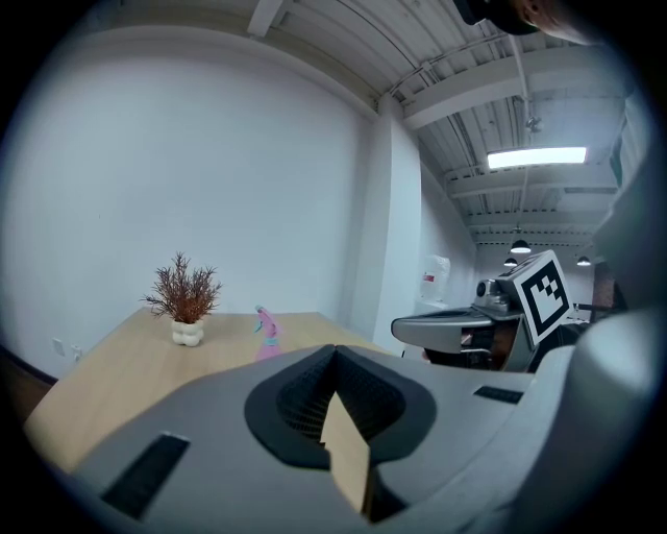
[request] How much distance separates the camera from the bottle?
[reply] roughly 388 millimetres
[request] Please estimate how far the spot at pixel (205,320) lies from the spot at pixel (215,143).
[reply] roughly 979 millimetres
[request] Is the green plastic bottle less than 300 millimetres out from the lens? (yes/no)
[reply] not in the image
